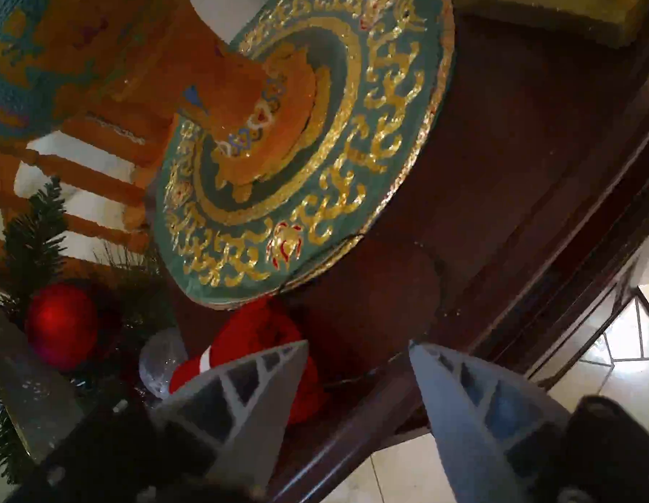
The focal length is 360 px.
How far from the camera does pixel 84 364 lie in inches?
10.64

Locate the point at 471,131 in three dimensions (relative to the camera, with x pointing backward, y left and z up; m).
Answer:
(-0.131, -0.057, 0.048)

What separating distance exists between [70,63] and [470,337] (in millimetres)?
170

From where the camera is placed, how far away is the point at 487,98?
0.13m

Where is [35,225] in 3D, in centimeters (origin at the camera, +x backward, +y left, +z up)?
(-28.3, 24.8, 2.2)

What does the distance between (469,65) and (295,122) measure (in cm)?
9.8

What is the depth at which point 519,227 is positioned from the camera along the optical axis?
111 millimetres

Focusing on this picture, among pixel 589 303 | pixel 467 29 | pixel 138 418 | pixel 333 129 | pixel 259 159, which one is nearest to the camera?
pixel 138 418

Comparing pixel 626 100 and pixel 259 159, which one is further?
pixel 259 159

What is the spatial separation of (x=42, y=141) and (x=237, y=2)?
528 millimetres

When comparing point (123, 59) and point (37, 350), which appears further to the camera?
point (37, 350)

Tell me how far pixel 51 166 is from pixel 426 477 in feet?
3.27

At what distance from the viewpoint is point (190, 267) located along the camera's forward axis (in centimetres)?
23.0

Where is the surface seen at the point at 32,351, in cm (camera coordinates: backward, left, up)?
(-26.5, 24.1, -8.1)

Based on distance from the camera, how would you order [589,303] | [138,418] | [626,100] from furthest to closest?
[589,303] → [626,100] → [138,418]

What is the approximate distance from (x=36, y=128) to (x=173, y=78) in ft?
0.22

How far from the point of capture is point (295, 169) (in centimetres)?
19.1

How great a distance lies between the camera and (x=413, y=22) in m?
0.16

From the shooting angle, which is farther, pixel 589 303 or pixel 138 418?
pixel 589 303

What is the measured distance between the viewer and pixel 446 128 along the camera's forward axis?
0.456 ft

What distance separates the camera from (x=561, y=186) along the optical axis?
0.344ft

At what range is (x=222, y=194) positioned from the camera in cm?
23.5

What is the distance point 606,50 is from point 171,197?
29.0cm
